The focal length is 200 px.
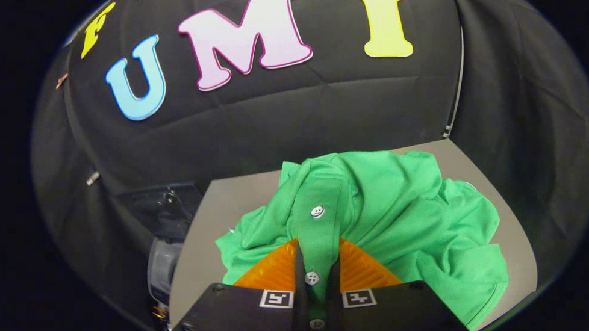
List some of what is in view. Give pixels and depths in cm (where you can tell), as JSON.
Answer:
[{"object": "grey table", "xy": [236, 205], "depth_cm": 25.1}, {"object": "green polo shirt", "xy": [405, 216], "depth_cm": 13.1}, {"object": "clear-lidded washing machine", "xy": [161, 235]}]

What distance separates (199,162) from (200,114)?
0.221 meters

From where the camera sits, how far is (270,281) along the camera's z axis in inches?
3.45

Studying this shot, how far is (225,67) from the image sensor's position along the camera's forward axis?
1.604 ft

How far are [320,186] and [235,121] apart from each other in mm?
513

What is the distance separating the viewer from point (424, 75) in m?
0.460

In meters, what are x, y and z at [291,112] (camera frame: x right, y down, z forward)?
(-0.013, -0.185, 0.587)

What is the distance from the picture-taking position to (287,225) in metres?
0.161

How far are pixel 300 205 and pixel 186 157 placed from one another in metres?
0.685

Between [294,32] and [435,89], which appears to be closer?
[294,32]

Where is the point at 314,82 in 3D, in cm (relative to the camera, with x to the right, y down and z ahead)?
(5.1, -27.3, 52.1)

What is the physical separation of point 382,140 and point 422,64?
13.33 inches

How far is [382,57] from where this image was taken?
1.457 ft

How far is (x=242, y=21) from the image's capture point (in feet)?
1.291

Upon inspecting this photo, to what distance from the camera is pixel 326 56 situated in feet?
1.523

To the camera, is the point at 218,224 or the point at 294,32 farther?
the point at 294,32

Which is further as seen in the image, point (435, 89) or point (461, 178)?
point (435, 89)

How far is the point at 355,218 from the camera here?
15.2 cm
